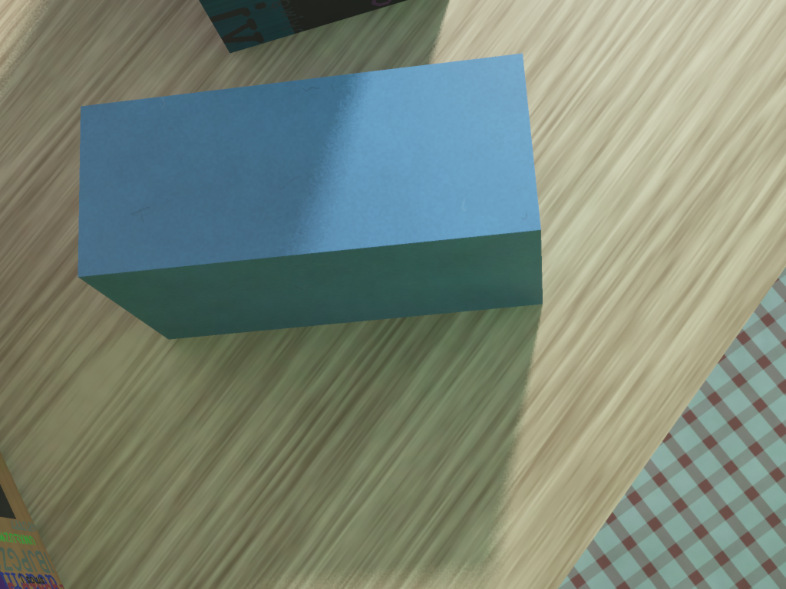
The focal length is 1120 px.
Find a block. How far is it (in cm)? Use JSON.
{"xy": [314, 200], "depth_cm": 22.2}
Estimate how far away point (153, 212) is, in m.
0.226
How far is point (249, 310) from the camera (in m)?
0.257
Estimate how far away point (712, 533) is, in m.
0.980
